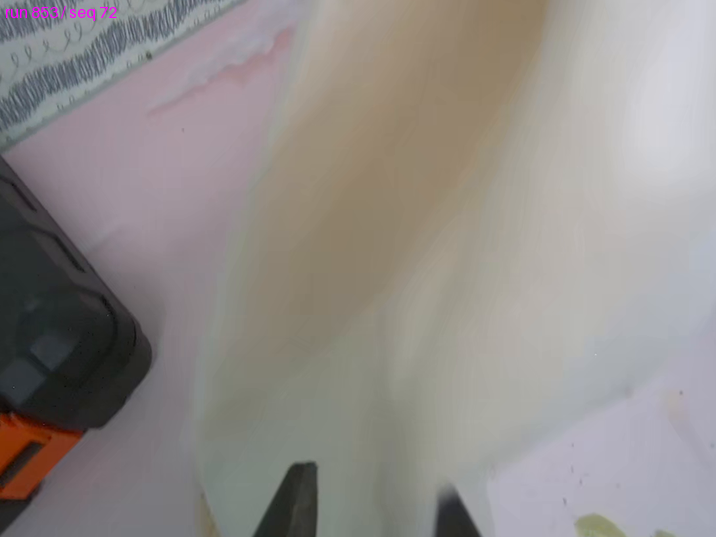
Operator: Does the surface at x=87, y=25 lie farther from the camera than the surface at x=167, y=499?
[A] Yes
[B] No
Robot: A
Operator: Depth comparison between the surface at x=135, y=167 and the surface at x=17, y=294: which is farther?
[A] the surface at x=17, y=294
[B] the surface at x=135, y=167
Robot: B
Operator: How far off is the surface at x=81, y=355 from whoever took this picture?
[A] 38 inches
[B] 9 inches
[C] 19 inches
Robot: B
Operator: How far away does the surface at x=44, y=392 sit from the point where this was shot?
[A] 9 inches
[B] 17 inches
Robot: A
